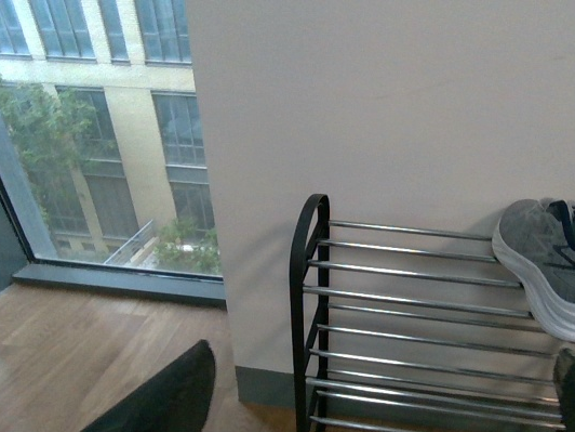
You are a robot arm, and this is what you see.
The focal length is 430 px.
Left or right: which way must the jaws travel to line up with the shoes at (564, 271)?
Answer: right
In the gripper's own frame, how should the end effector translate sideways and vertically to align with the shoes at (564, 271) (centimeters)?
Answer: right 19.5, down 13.1
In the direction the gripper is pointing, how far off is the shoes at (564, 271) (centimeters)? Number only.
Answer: 25.9
